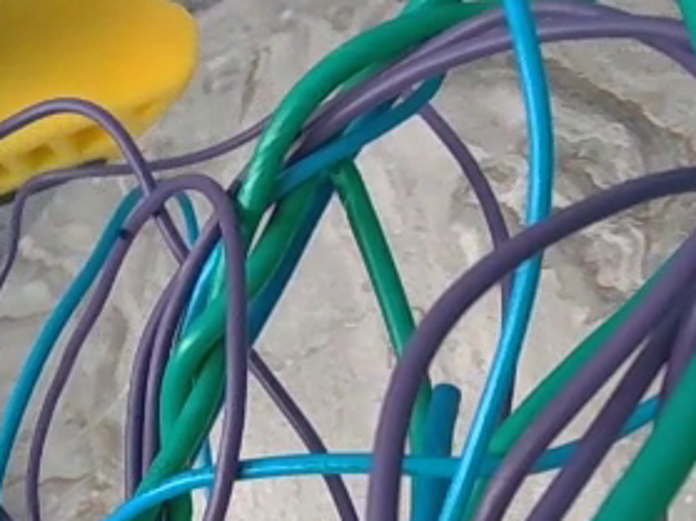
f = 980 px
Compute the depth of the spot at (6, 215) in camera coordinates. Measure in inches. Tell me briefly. Approximately 26.9 inches.
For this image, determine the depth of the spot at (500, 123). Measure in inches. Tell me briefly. The camera is 15.7 inches from the spot at (500, 123).
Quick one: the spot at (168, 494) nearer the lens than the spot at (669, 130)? yes
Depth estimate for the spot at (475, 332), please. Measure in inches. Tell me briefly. About 13.8 inches from the camera.
